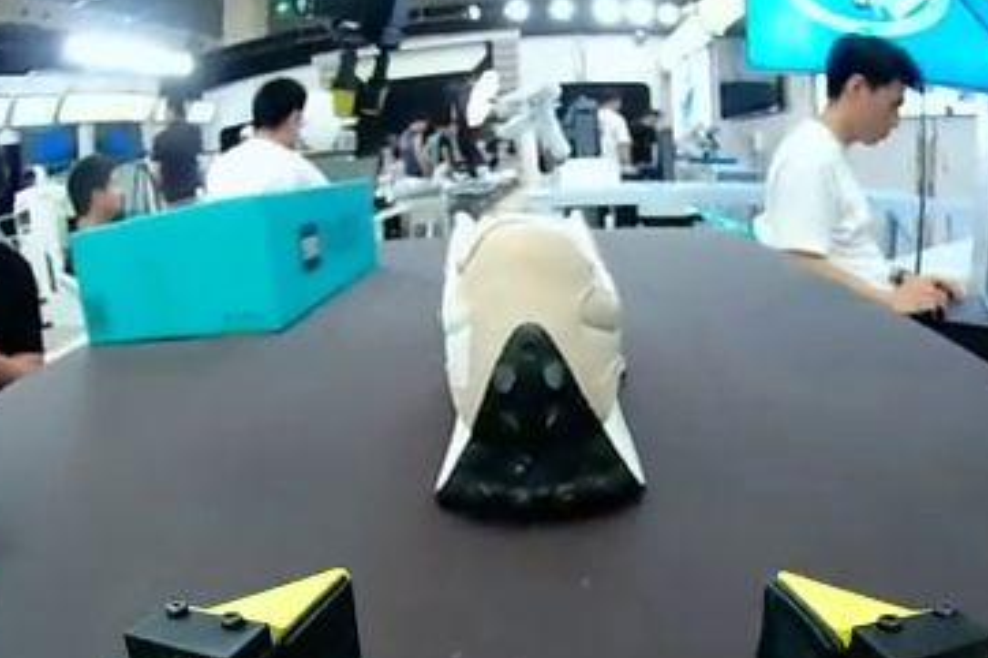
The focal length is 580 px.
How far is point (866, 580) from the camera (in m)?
0.191
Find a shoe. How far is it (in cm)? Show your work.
Pixel: (544, 446)
Endpoints: (540, 217), (540, 520)
Apparent size = 520 − 217 = 303 px
Actual size ≈ 12.6 cm
Depth = focal length × actual size / apparent size = 580 × 12.6 / 303 = 24.1 cm
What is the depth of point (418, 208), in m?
2.656
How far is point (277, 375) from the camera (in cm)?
42.4
